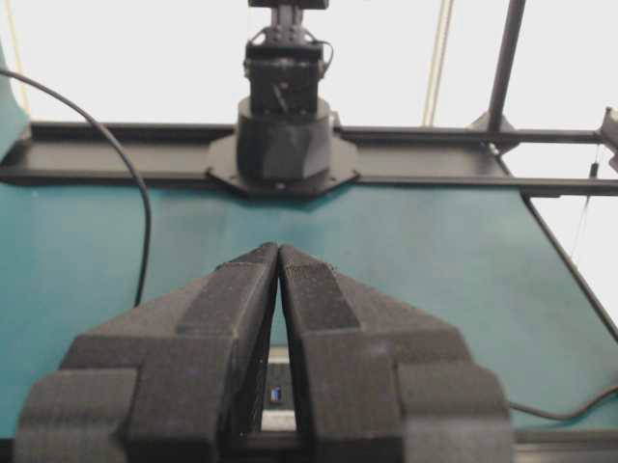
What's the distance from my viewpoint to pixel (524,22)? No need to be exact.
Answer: 93 centimetres
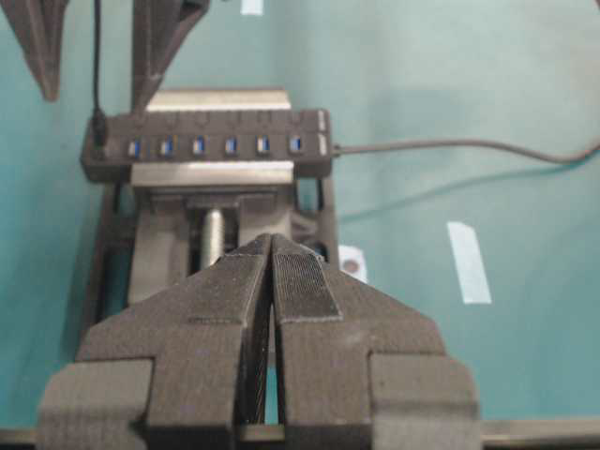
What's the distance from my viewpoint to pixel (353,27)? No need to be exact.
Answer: 53 centimetres
